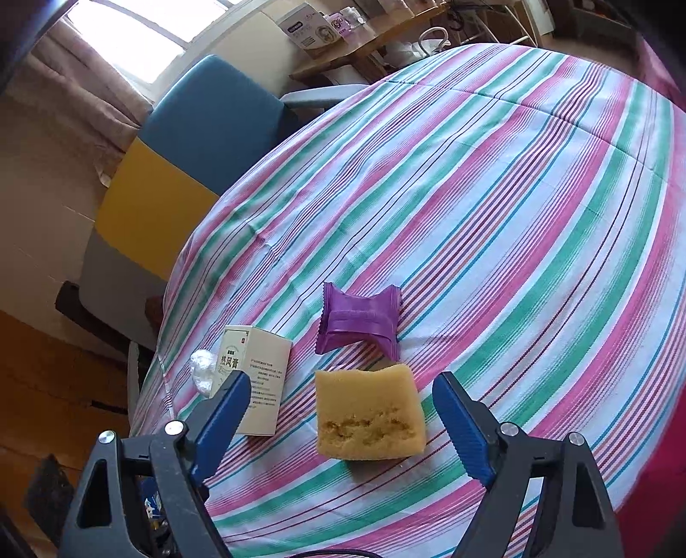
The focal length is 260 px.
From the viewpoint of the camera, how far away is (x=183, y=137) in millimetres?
610

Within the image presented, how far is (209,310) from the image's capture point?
37.4 cm

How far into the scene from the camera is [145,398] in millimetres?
471

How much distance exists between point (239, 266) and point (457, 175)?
0.300m

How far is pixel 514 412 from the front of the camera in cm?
12.0

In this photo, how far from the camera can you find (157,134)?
1.869 feet

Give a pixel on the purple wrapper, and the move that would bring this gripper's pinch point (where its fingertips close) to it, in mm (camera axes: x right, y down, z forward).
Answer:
[358,320], offset (11, -23, 48)

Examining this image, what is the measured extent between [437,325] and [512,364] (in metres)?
0.061

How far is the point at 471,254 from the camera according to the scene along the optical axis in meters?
0.174

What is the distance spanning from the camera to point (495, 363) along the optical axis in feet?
0.455

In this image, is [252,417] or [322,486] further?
[252,417]

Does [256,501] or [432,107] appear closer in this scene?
[256,501]

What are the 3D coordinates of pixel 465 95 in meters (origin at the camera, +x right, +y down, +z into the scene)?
(0.156, -0.256, 0.228)

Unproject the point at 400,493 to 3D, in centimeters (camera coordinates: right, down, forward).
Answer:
(4.0, 13.0, 13.9)

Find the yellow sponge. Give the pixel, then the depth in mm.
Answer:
[369,414], 146 mm

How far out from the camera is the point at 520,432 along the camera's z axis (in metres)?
0.064

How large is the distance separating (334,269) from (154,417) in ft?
1.706

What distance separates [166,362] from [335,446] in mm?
445

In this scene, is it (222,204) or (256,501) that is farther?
(222,204)
